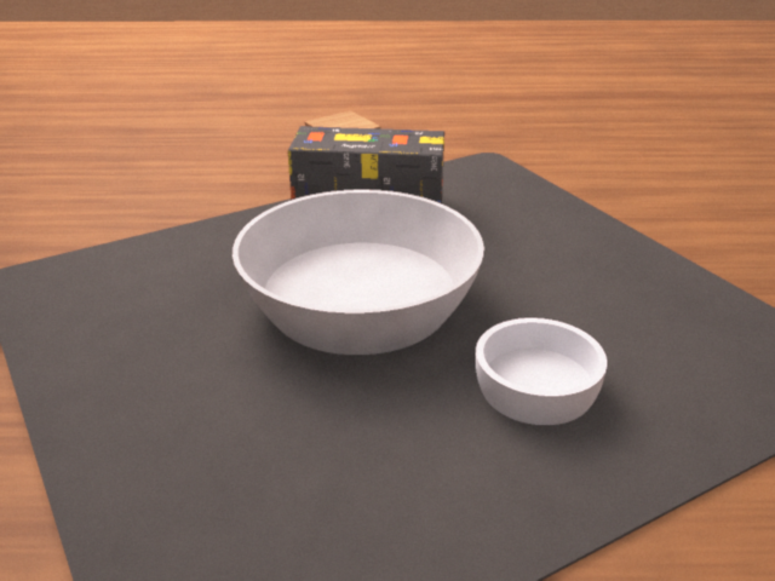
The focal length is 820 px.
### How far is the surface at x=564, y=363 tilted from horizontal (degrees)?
~1 degree

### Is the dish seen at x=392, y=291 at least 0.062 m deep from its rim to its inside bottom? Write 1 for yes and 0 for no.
0

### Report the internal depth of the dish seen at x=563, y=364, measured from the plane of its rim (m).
~0.015 m

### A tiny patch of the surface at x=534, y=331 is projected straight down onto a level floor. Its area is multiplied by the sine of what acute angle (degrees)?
~3 degrees

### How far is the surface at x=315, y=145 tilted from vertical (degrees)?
~88 degrees

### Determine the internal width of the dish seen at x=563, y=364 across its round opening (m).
~0.053 m

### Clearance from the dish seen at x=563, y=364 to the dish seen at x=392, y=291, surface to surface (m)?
~0.023 m

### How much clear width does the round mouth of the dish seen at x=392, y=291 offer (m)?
~0.127 m

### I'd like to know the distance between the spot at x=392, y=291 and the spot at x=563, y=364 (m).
~0.104 m

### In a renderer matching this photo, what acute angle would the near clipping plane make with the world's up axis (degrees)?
~32 degrees

